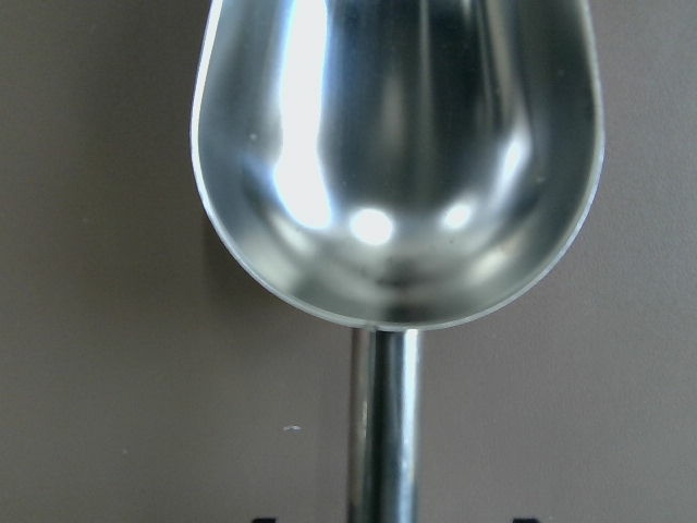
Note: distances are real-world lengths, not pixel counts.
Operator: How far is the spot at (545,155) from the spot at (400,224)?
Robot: That's roughly 45 mm.
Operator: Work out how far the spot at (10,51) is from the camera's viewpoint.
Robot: Approximately 157 mm.
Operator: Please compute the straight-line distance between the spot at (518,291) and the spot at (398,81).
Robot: Somewhere around 69 mm.
